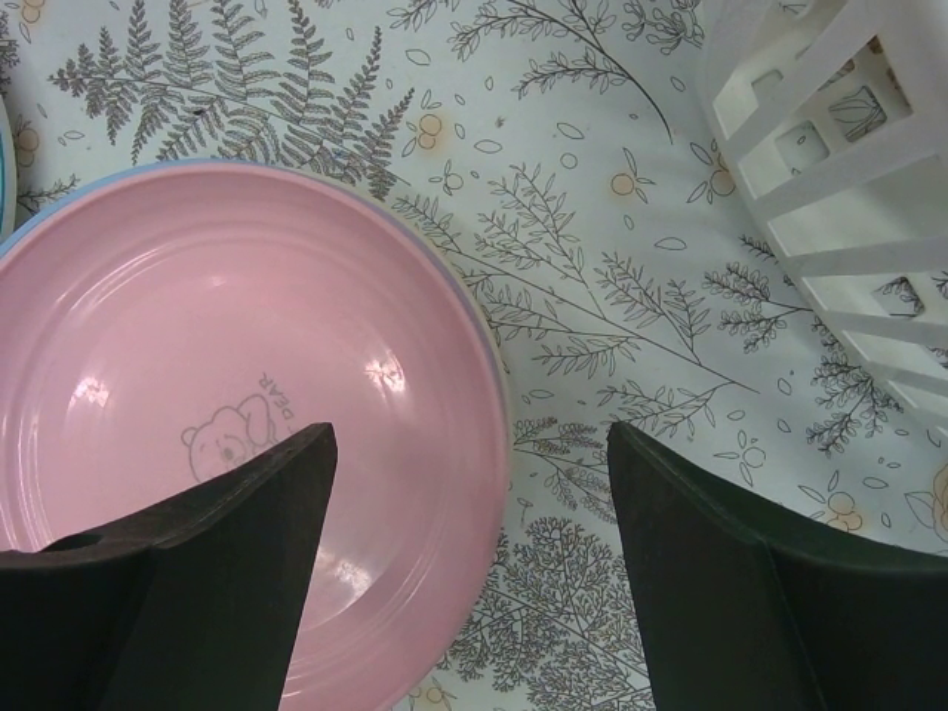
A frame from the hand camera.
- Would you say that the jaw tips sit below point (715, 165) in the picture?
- Yep.
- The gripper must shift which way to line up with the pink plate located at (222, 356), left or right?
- Easy: left.
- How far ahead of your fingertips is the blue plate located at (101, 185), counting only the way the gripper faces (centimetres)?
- About 9.0 cm.
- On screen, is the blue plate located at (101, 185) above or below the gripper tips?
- In the image, the blue plate located at (101, 185) is above the gripper tips.
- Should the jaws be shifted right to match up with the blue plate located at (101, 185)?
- Nope
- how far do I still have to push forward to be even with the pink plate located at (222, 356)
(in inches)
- Around 2.3 in to go.
